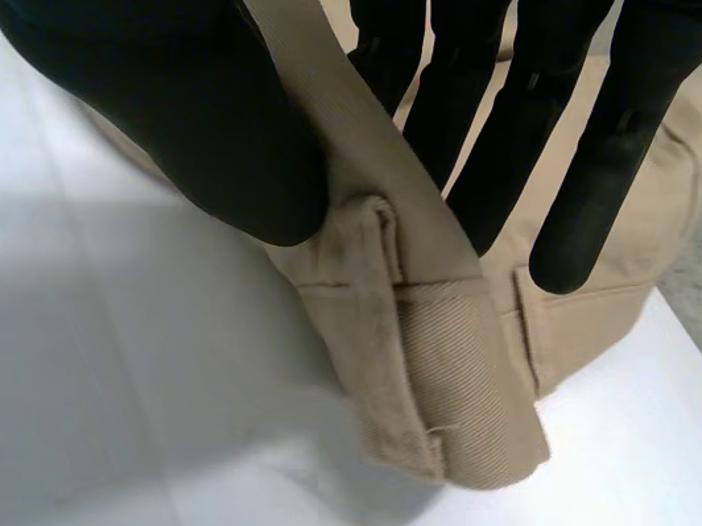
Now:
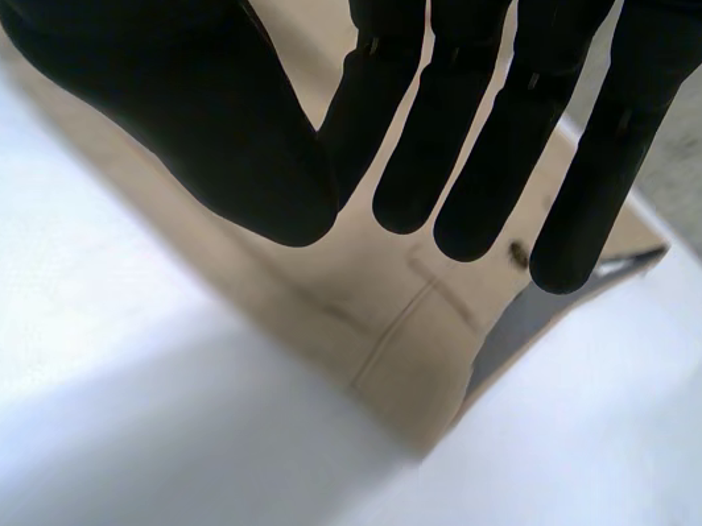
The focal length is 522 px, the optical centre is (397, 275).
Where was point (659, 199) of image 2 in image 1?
[683, 299]
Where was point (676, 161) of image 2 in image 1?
out of view
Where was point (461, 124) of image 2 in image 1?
on the gripper
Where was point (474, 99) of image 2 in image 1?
on the gripper
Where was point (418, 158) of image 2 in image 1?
moved
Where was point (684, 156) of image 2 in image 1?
out of view
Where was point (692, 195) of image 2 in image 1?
out of view
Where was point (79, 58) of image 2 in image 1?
on the gripper
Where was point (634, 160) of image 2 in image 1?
on the gripper
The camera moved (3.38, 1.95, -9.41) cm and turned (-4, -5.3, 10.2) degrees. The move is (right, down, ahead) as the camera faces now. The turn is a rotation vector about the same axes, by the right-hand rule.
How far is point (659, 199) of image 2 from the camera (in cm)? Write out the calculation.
Same point in image 1: (683, 299)
Lens distortion: small
With the camera's turn undone = (683, 299) rotated by (4, 5.3, -10.2) degrees = (746, 204)
Parallax in x = 746 - 659 = 87 px
Pixels from centre = 746 - 397 = 349 px
Depth = (focal length * move right - pixels from centre * move ahead) / parallax = (522 * 3.38 - 349 * (-9.41)) / 87 = (1764.36 - (-3284.09)) / 87 = 5048.45 / 87 = 58.0 cm
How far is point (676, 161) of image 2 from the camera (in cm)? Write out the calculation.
Same point in image 1: out of view, so can't triangulate
Estimated depth: about 55.5 cm
